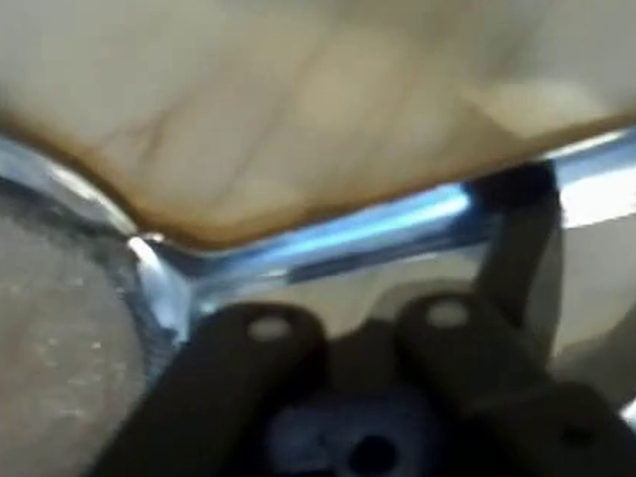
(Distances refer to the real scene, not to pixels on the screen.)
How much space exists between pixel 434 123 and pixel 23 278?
0.210 feet

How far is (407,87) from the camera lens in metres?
0.156

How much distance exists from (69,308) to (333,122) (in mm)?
49

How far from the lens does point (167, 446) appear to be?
105 millimetres

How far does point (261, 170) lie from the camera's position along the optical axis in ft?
0.538

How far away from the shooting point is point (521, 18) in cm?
14.9

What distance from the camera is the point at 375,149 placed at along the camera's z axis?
16.2 centimetres

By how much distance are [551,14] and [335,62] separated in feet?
0.102

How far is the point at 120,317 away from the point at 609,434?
0.096 m

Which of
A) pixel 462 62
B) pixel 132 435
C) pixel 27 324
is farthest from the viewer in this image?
pixel 27 324

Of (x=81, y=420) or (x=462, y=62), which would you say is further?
(x=81, y=420)

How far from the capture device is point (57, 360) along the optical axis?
7.03 inches

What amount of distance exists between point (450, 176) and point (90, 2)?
56mm

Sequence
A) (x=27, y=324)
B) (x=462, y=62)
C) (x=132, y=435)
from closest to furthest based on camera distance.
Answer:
(x=132, y=435) < (x=462, y=62) < (x=27, y=324)

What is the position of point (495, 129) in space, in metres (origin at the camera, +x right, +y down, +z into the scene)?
(0.026, -0.016, 0.159)

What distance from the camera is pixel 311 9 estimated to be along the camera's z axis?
0.492 feet

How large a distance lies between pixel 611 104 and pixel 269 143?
0.164 ft

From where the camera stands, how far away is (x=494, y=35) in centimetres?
15.1

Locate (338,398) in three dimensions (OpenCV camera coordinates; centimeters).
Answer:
(0.2, 1.6, 11.2)

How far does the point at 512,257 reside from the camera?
0.141 meters

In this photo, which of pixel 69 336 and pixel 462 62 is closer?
pixel 462 62

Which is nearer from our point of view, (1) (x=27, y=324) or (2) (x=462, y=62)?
(2) (x=462, y=62)

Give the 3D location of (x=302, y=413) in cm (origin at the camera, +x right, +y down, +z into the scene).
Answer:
(-0.1, 1.6, 10.9)
